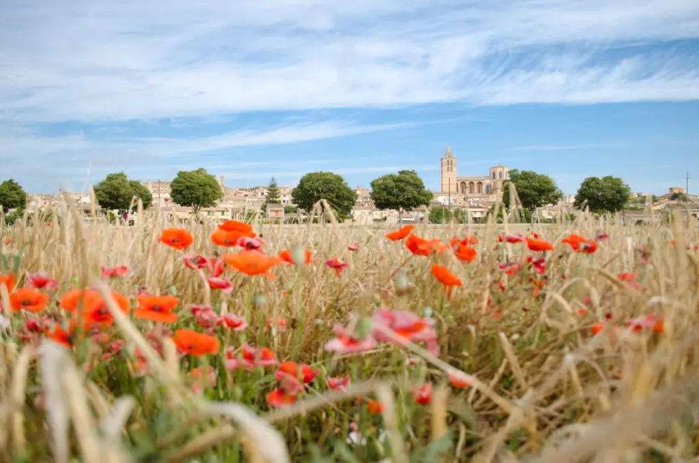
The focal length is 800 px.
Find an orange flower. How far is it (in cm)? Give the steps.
Location: (252, 262)
Edge pixels: (224, 259), (280, 262)
Size in the image = sqrt((280 - 224)^2 + (262 - 259)^2) = 56 px
Physical size ≈ 6.6 cm
Depth = focal length * physical size / size in the image = 800 * 6.6 / 56 = 94.3 cm
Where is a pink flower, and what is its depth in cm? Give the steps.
Location: (405, 328)
Edge pixels: (374, 320), (436, 337)
Size in the image = sqrt((436 - 374)^2 + (337 - 320)^2) = 64 px
Physical size ≈ 7.4 cm
Depth = focal length * physical size / size in the image = 800 * 7.4 / 64 = 92.5 cm
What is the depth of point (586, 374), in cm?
93.5
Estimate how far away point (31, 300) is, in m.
0.934
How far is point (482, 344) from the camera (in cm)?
94.8
